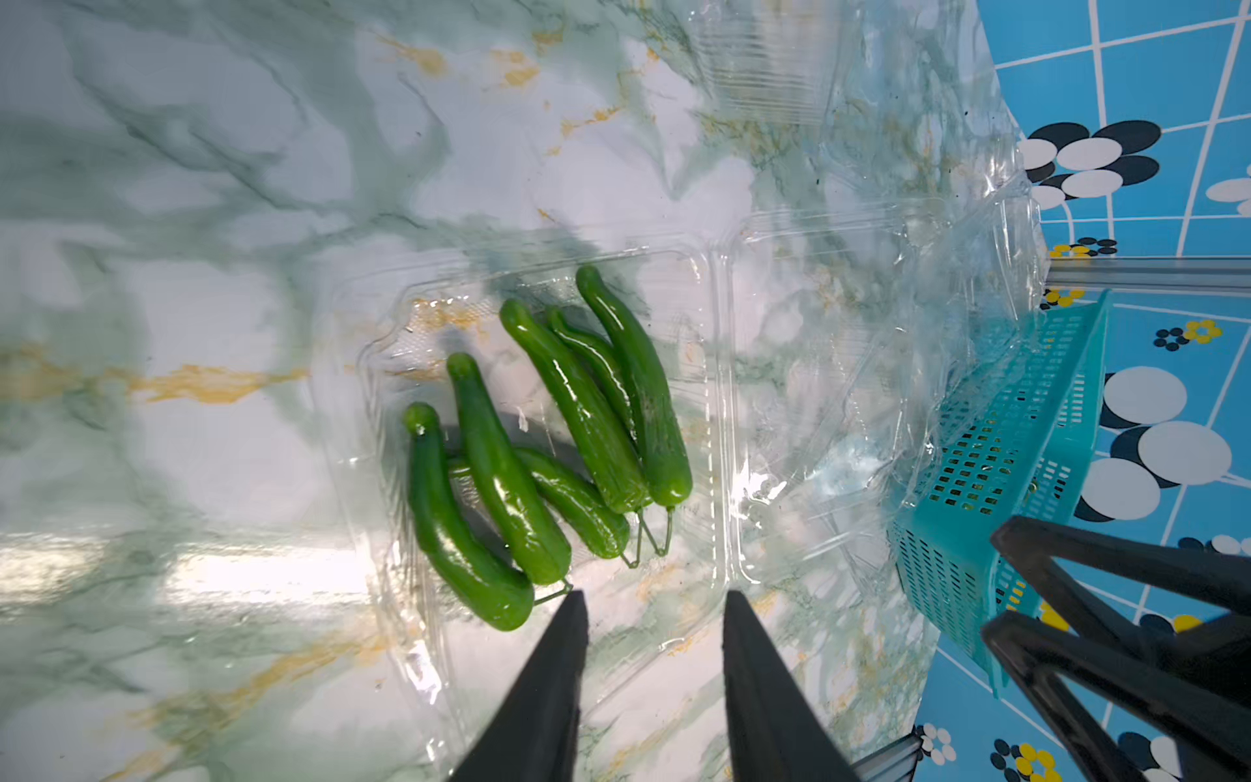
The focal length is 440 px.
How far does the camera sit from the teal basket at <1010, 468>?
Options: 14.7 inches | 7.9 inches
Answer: 14.7 inches
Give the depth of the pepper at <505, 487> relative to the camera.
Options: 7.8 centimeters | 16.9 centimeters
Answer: 16.9 centimeters
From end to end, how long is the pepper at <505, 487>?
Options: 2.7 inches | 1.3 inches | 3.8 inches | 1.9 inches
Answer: 3.8 inches
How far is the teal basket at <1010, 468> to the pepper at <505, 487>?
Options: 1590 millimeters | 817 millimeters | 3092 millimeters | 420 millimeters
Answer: 420 millimeters
